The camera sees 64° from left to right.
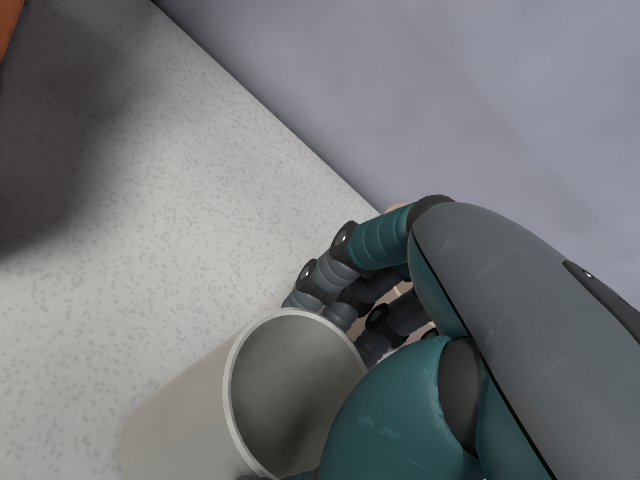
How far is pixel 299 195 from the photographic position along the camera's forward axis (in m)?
0.463

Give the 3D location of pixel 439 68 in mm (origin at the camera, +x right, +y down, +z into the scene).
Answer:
(96, -137, 407)

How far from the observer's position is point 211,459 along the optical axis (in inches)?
6.92

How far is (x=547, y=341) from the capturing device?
0.084 m

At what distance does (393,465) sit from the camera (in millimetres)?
97

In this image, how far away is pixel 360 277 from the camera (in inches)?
8.03

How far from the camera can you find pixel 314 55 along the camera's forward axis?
1.440ft

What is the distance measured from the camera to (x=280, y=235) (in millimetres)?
429

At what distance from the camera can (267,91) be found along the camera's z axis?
0.480 metres

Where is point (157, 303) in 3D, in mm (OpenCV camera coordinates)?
(-108, 42, 338)

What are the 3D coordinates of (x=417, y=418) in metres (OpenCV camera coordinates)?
(0.018, 0.033, 0.094)

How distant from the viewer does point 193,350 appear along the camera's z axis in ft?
1.113

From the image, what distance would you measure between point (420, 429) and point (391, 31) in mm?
369

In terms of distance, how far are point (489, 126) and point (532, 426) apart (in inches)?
15.09

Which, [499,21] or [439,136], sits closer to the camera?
[499,21]

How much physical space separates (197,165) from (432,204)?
0.990ft

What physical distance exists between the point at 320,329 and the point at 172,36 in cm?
35.7

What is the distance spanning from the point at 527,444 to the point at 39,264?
0.998 feet

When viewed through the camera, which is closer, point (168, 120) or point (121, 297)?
point (121, 297)

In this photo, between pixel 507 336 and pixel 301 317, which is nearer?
pixel 507 336

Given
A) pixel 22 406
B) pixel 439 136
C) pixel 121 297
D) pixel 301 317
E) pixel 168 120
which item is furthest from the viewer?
pixel 439 136

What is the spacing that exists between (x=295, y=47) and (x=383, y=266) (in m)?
0.326

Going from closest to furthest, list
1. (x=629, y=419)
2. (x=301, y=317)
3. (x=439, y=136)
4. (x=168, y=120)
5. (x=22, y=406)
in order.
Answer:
1. (x=629, y=419)
2. (x=301, y=317)
3. (x=22, y=406)
4. (x=168, y=120)
5. (x=439, y=136)
